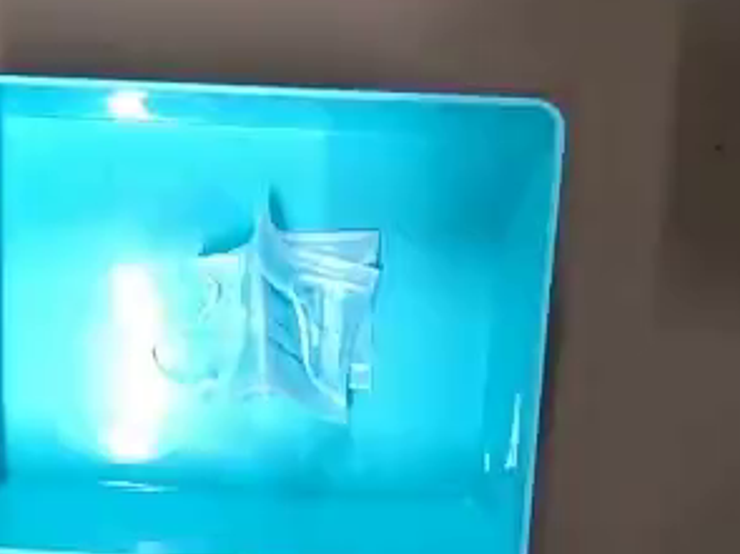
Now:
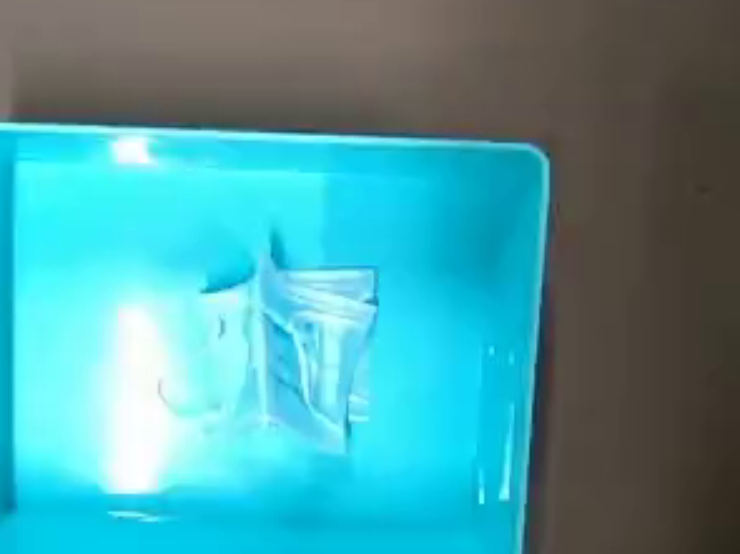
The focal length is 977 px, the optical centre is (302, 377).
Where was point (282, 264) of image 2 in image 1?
[282, 225]
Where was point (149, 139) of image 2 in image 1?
[144, 93]
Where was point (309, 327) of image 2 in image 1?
[310, 291]
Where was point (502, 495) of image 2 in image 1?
[509, 464]
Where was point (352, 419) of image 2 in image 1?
[353, 387]
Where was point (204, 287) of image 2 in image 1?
[201, 249]
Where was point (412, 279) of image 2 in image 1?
[417, 241]
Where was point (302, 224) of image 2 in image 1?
[303, 183]
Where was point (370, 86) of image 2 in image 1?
[374, 38]
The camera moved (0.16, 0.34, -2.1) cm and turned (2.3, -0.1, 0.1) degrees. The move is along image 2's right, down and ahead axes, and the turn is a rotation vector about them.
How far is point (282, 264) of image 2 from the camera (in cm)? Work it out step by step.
Same point in image 1: (282, 225)
Lens distortion: small
Corrected for the turn = (282, 225) rotated by (-2.3, 0.1, -0.1) degrees = (284, 265)
Parallax in x = 284 - 282 = 2 px, too small to triangulate
Estimated depth ≈ 59.6 cm
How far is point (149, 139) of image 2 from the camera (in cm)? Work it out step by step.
Same point in image 1: (144, 93)
Lens distortion: small
Corrected for the turn = (144, 93) rotated by (-2.3, 0.1, -0.1) degrees = (147, 135)
Parallax in y = 135 - 139 = -4 px, too small to triangulate
Estimated depth ≈ 51.7 cm
